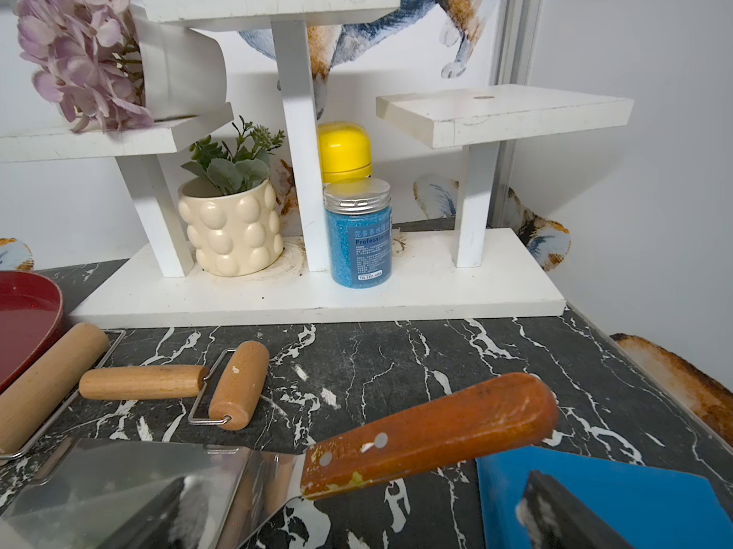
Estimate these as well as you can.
Prompt: In a right-to-left scan of the image, is the wooden roller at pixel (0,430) met before or after the midpoint?
Response: After.

Prompt: If the camera rolled a full turn around its lens axis, which side of the image would the wooden roller be on, right or left?
Response: Left.

